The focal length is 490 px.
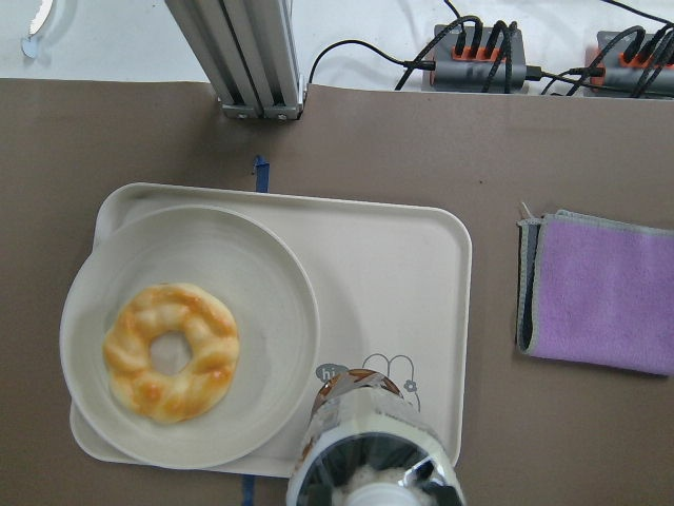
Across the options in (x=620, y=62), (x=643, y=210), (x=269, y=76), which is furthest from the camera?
(x=620, y=62)

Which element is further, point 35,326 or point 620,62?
point 620,62

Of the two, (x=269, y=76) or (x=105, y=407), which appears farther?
(x=105, y=407)

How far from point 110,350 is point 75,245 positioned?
10.3 cm

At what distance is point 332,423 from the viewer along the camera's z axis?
0.708ft

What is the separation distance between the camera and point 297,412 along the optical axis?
39.6cm

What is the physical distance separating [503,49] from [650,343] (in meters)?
0.287

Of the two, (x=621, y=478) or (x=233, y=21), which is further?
(x=621, y=478)

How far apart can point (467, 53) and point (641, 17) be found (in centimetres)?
19.9

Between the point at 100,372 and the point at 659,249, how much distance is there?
0.465 metres

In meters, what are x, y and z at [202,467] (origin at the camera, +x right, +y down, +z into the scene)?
(-0.102, 0.162, 0.365)

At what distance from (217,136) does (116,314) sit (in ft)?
0.557

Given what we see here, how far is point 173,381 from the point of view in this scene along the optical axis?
0.372 meters

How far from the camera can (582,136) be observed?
42.2 centimetres

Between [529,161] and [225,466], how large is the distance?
1.170ft

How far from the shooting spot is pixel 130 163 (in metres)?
0.417

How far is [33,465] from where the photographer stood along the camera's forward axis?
393 millimetres

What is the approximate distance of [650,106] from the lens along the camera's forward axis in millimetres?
424

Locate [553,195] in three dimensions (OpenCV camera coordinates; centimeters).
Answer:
(18.4, -4.8, 41.7)

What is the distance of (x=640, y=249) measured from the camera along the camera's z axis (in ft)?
1.313

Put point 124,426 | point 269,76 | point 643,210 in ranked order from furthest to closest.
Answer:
point 643,210 > point 124,426 > point 269,76

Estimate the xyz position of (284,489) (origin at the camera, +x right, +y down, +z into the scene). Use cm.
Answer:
(-4.3, 19.2, 39.2)

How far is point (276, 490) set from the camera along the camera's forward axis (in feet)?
1.285
